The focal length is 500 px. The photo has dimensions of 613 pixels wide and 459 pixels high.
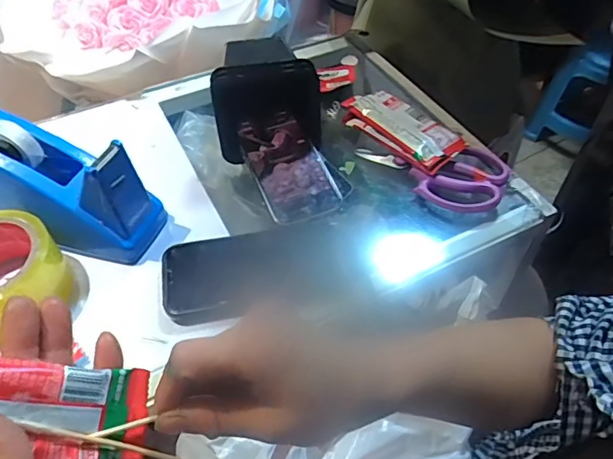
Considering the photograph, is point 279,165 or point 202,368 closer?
point 202,368

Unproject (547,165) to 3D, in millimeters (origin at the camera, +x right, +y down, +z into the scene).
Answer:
(807, -215, 1686)

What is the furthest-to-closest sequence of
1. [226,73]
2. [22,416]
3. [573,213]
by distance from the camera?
[573,213], [226,73], [22,416]

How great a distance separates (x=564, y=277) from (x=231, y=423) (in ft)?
2.739

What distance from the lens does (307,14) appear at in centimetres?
148.8

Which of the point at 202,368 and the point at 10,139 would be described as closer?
the point at 202,368

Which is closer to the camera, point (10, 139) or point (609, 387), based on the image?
point (609, 387)

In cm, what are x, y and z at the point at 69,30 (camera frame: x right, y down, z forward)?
(-39.6, -33.2, 84.1)

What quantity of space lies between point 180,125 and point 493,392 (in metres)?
0.464

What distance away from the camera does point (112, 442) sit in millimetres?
227

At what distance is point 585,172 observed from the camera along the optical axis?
2.999ft

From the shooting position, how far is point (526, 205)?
50.5 cm

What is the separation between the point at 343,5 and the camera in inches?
52.33

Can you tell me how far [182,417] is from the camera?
24.0cm

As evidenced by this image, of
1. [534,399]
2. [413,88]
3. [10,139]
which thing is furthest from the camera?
[413,88]

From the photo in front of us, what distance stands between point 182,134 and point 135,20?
1.106ft

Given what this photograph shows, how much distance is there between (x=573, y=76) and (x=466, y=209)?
4.362 ft

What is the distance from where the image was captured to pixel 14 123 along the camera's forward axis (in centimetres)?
44.1

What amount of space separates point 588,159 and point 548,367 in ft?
2.248

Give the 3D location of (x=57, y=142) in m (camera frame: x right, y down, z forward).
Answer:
(-0.229, -0.080, 0.464)

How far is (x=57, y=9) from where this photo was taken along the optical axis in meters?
0.892

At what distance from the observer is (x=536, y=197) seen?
1.676ft

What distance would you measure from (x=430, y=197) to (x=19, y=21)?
75.5cm
